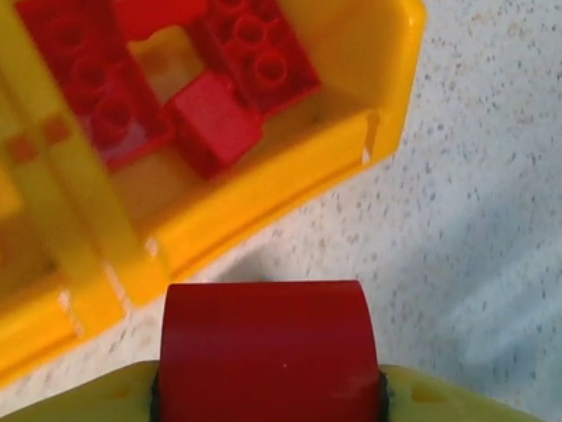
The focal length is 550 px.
Next: depth of the point at (491, 329) minus depth of the point at (408, 394). No need to be exact. Use a full sentence. -> The depth of the point at (491, 329) exceeds that of the point at (408, 394) by 19cm.
Next: depth of the point at (317, 29) minus depth of the red lego at (266, 350). No need to be exact. Use a full sentence. -> The depth of the point at (317, 29) exceeds that of the red lego at (266, 350) by 12cm.
Next: depth of the point at (9, 303) minus depth of the point at (356, 412). No need to be exact. Use a full sentence. -> The depth of the point at (9, 303) exceeds that of the point at (356, 412) by 9cm.
